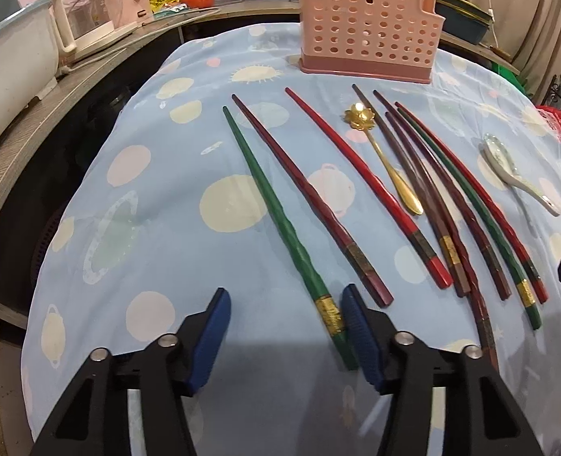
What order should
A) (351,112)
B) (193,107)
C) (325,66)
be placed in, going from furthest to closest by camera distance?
(325,66), (193,107), (351,112)

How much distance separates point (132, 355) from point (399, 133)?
0.242 meters

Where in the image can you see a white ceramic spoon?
(516, 174)

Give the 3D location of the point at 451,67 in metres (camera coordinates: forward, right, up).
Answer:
(0.293, 0.299, 0.282)

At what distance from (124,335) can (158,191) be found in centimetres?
10.4

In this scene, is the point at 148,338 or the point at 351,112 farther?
the point at 351,112

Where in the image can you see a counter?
(41, 133)

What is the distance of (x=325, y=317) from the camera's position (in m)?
0.117

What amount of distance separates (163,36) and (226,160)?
543mm

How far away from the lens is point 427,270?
0.128m

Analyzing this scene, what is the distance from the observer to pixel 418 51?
0.741 ft

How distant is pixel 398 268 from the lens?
0.430ft

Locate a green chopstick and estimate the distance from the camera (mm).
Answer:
[280, 227], 149 mm

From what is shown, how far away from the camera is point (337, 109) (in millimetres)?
217

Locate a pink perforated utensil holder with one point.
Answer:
(366, 28)

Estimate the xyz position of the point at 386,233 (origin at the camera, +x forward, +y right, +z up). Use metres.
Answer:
(0.144, 0.065, -0.004)

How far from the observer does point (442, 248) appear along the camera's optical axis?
13.4 centimetres

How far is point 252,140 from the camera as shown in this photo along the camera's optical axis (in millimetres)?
194

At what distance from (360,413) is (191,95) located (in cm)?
31.9

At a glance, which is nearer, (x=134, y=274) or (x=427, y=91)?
(x=134, y=274)

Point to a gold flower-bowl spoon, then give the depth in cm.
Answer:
[382, 158], 18.0 cm

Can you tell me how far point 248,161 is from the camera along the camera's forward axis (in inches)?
7.05

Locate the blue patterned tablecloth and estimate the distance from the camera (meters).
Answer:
[163,190], 0.168 meters
